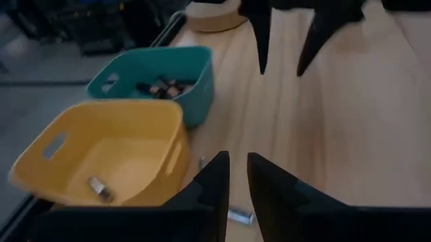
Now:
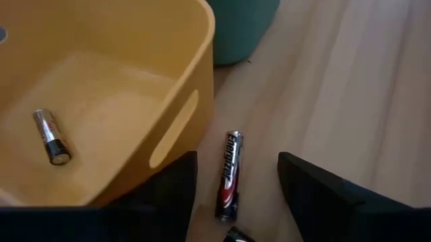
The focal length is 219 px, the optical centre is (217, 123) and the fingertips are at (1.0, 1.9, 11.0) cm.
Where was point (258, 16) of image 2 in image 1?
[203, 100]
